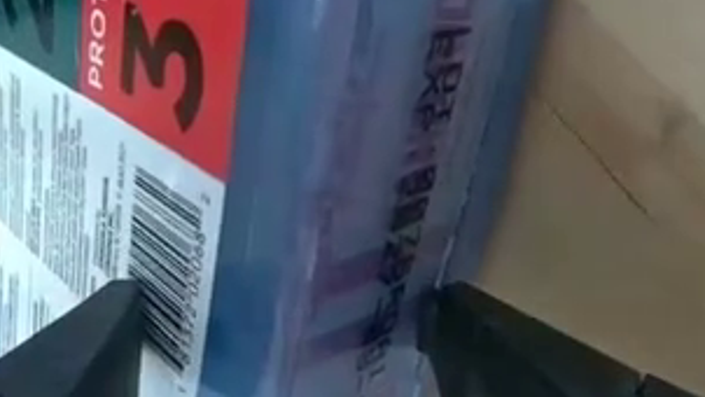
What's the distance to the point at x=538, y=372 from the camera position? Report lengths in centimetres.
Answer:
8.0
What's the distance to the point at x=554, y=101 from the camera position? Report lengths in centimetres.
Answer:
10.8
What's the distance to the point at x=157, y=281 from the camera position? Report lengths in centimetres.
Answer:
10.1
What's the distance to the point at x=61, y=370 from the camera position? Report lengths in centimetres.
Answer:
7.2
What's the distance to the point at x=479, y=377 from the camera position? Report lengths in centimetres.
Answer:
9.3
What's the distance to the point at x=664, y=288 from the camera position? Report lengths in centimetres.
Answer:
10.4
